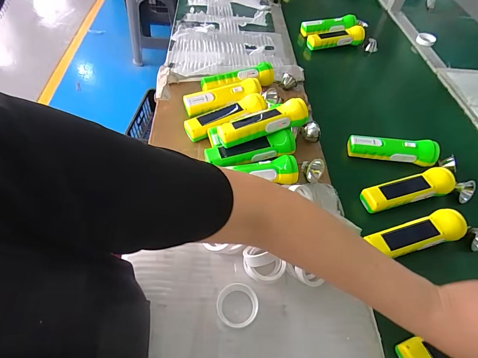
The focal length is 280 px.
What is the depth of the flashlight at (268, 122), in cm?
51.3
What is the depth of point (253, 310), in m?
0.376
